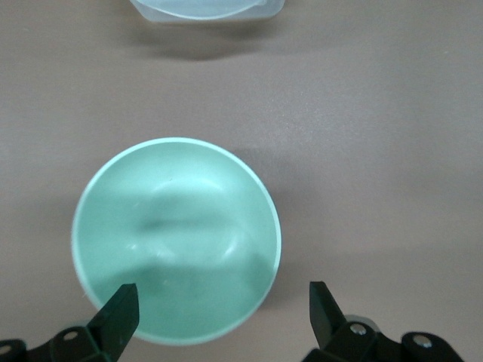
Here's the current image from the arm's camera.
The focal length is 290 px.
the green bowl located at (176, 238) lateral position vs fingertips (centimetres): left by 4.0
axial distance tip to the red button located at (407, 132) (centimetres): Red button not found.
